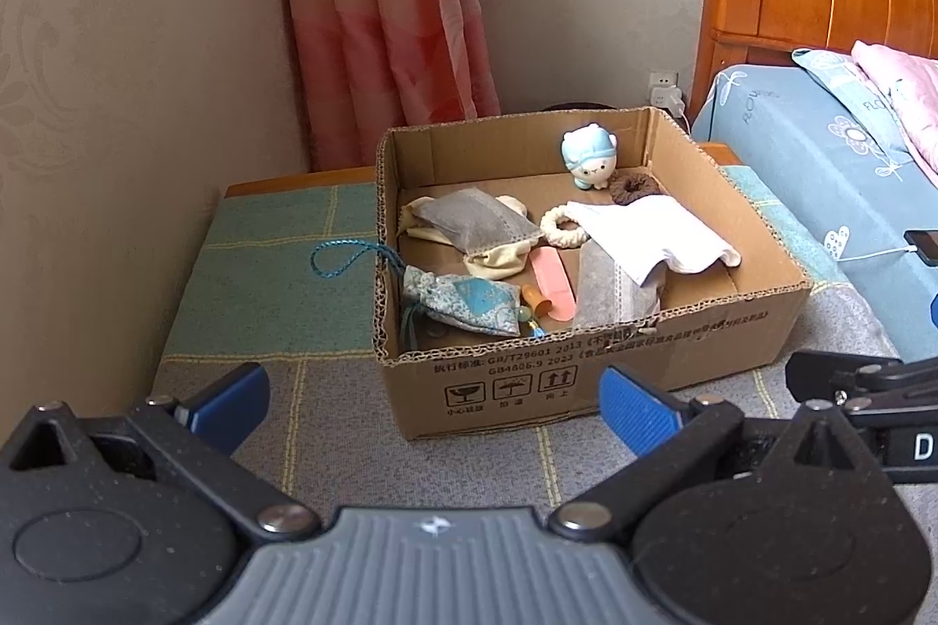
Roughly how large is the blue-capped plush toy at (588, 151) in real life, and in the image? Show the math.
True span ≈ 5.5 cm
Edge pixels: (588, 124), (588, 189)
Apparent span = 189 − 124 = 65 px
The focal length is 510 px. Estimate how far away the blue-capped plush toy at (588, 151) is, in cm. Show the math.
Depth = focal length × true span ÷ apparent span = 510 × 5.5 ÷ 65 = 43.2 cm
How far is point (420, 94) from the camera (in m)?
0.852
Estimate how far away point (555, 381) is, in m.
0.253
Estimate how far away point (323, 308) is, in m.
0.366
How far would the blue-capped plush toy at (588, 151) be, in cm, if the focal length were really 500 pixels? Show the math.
Depth = focal length × true span ÷ apparent span = 500 × 5.5 ÷ 65 = 42.3 cm
